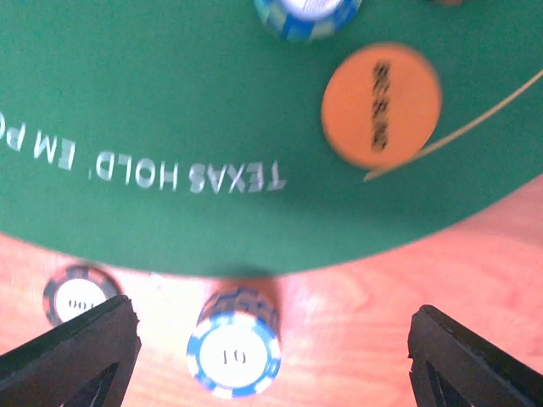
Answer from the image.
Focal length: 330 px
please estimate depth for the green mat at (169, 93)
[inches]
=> 5.7 in
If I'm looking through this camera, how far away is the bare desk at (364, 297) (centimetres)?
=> 16.1 cm
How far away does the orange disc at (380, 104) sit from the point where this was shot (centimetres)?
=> 13.8 cm
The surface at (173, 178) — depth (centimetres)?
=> 15.1 cm
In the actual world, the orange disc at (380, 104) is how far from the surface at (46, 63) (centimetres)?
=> 14.6 cm
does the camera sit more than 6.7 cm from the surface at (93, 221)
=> Yes
